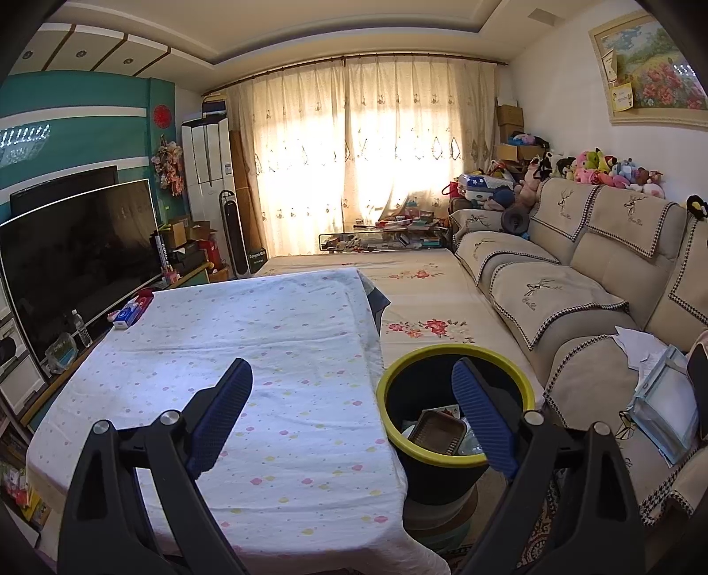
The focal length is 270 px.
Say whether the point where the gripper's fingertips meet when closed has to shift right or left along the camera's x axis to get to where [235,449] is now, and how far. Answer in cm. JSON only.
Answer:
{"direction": "left", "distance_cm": 12.5}

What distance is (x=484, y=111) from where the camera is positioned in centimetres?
219.1

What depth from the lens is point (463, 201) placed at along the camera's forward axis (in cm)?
219.8

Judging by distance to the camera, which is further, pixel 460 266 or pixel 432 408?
pixel 460 266

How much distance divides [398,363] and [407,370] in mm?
26

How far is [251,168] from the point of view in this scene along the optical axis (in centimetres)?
274.5

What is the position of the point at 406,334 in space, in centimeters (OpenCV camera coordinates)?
(27.0, 22.2, 130.7)

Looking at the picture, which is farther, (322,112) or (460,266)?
(322,112)

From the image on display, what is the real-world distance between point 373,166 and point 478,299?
185.2cm

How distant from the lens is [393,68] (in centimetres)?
214.0

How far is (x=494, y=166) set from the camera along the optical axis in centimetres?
227.2

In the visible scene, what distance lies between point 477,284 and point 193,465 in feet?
5.630

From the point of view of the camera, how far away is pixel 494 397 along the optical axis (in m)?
0.078

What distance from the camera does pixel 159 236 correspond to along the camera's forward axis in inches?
70.80

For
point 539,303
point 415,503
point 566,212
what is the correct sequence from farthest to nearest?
1. point 566,212
2. point 539,303
3. point 415,503

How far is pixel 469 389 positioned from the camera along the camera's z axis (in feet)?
0.300

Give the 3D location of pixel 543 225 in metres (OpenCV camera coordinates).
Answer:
(1.397, -0.463, 1.585)

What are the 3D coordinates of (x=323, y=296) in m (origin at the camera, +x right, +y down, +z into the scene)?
(-0.058, 0.014, 0.550)

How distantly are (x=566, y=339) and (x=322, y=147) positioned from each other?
9.049 ft

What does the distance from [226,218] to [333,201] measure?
1.159 metres

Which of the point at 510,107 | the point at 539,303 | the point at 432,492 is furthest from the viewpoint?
the point at 510,107

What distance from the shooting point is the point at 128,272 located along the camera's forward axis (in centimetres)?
156.3

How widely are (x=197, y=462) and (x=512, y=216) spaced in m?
2.313

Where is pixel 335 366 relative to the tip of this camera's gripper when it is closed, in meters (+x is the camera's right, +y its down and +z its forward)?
(-0.023, 0.068, 0.232)

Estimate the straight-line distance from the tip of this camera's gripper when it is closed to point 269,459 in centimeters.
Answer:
18.6

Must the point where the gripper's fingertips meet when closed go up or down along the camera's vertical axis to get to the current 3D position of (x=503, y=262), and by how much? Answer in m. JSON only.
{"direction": "up", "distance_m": 0.191}

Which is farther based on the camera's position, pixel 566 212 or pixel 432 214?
pixel 432 214
